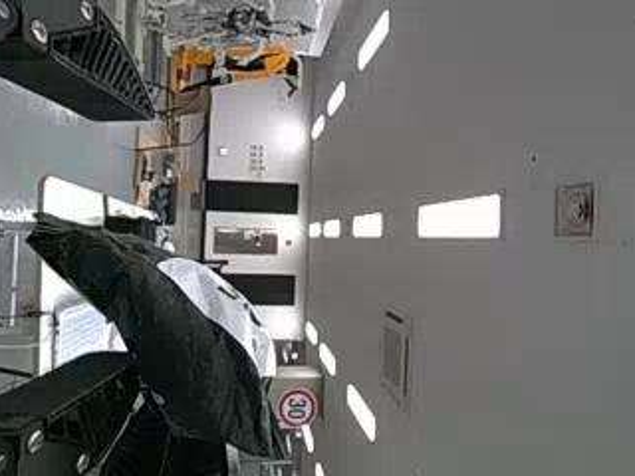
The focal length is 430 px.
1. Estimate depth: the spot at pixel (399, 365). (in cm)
The depth is 420.0 cm.
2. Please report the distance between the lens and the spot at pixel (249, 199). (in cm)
About 771.6 cm from the camera.
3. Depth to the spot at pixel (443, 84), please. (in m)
Somewhere near 3.514 m.
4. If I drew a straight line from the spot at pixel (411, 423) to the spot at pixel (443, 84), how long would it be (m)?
They're about 2.964 m apart.
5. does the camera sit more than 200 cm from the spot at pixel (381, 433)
yes
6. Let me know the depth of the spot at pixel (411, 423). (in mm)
Its depth is about 3888 mm.
